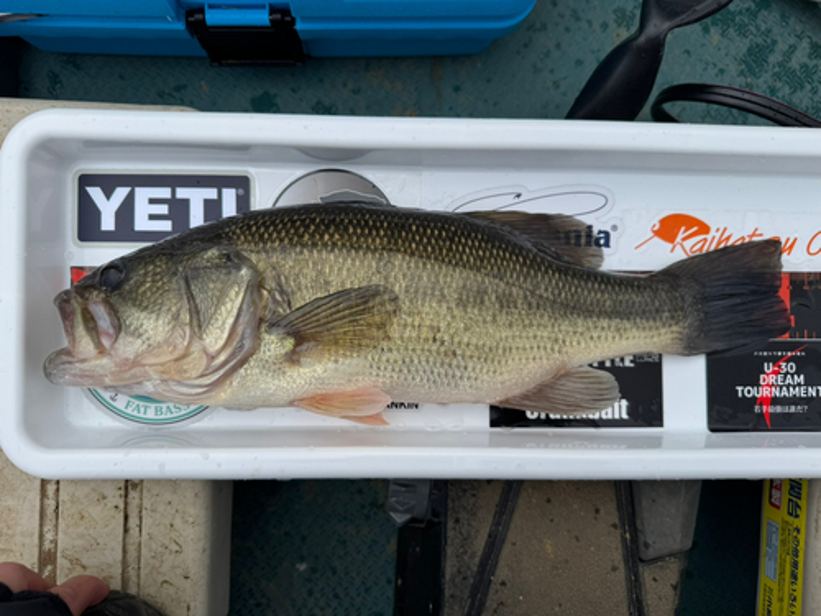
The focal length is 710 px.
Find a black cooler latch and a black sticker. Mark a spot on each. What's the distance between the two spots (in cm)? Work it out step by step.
Black cooler latch: pixel (250, 40), depth: about 45.7 cm
Black sticker: pixel (155, 204), depth: about 42.4 cm
Difference across the image: about 12.1 cm
Depth difference = 45.7 - 42.4 = 3.3 cm
Distance = sqrt(difference across the image^2 + depth difference^2) = sqrt(12.1^2 + 3.3^2) = 12.5 cm
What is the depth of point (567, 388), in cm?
39.8
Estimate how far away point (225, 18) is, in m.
0.434
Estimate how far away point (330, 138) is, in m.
0.389
